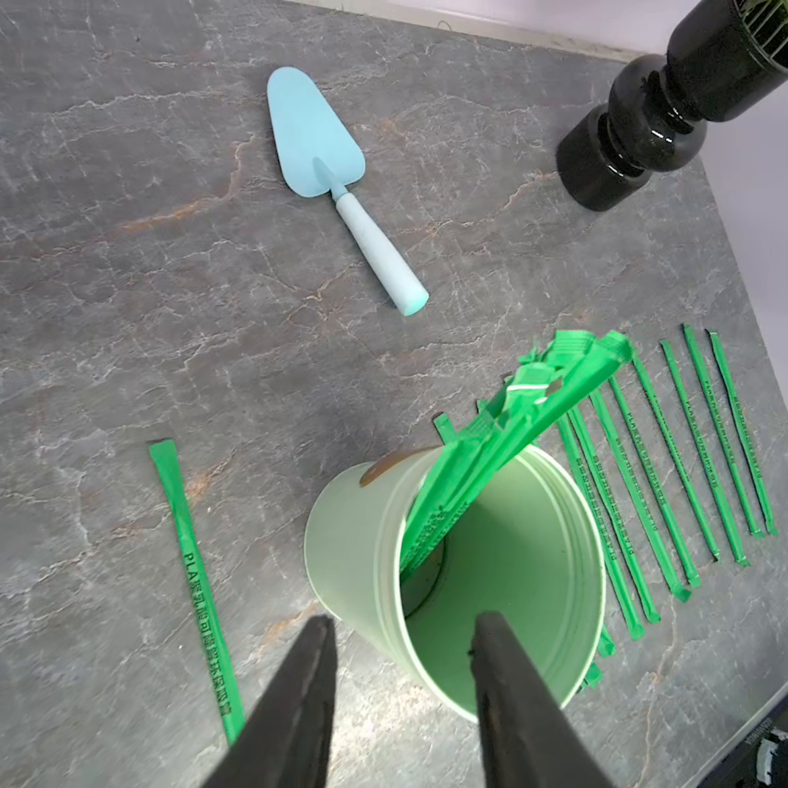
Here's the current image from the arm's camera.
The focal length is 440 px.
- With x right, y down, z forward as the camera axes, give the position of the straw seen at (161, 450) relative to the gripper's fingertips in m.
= -0.146, -0.015, 0.179
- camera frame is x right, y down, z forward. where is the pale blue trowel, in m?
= -0.062, -0.176, 0.354
